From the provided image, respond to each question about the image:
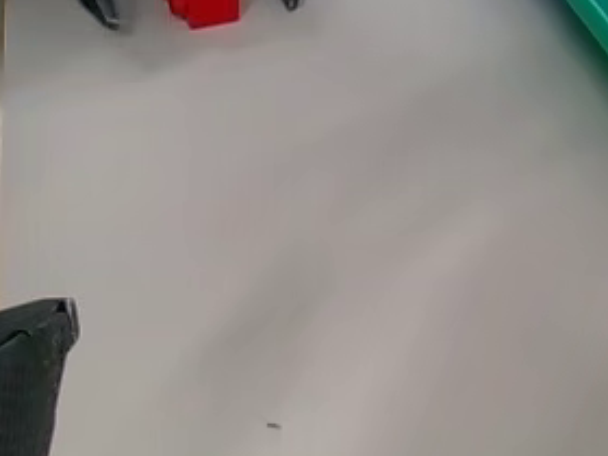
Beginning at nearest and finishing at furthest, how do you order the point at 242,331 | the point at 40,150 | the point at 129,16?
the point at 242,331, the point at 40,150, the point at 129,16

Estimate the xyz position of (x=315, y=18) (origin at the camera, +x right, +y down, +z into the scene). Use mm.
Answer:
(5, -77, 316)

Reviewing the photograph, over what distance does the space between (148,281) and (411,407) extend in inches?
2.92

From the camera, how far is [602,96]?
0.283 meters

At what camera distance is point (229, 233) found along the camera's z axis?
23.3 cm

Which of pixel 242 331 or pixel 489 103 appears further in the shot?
pixel 489 103

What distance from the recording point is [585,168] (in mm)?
256

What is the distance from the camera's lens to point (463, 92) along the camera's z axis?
28.4 centimetres

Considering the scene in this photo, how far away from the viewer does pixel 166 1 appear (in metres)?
0.320

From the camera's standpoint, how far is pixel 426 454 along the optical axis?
185 millimetres

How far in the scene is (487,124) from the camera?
271 mm

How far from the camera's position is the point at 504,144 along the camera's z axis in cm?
26.4

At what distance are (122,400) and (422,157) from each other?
0.117 meters

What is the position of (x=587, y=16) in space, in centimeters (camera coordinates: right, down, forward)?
(9.1, -6.8, 27.5)

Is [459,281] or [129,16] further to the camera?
[129,16]

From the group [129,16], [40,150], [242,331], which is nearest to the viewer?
[242,331]

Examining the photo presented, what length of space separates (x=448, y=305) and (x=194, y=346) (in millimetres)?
64

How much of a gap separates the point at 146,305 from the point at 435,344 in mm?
72

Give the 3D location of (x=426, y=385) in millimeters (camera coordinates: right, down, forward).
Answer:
(29, 37, 199)

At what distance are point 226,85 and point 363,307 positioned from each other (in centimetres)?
10.2

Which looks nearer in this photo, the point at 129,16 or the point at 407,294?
the point at 407,294

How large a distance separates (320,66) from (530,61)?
74 mm

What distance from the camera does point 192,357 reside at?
0.203 metres
